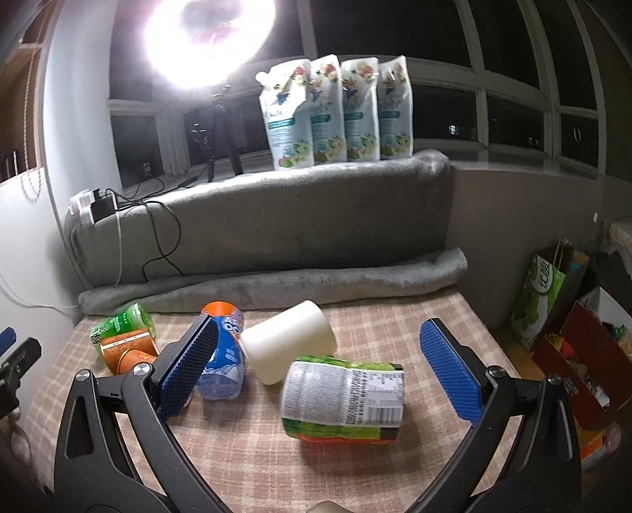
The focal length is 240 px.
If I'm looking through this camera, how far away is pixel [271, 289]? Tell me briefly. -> The depth of pixel [271, 289] is 37.5 centimeters.
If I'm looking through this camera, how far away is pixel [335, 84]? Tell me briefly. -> The depth of pixel [335, 84] is 38.4 centimeters.
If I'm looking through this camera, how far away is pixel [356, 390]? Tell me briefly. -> The depth of pixel [356, 390] is 16.3 centimeters.
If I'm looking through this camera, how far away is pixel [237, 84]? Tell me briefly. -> The depth of pixel [237, 84] is 86.6 centimeters.
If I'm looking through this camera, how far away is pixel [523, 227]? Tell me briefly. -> The depth of pixel [523, 227] is 39.2 centimeters.
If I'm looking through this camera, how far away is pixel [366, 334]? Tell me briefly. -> The depth of pixel [366, 334] is 31.4 centimeters.
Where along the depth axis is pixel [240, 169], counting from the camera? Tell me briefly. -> The camera depth at pixel [240, 169] is 43.2 centimeters.
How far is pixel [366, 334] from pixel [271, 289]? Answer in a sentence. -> A straight line from pixel [366, 334] to pixel [271, 289] would be 16.1 centimeters long.
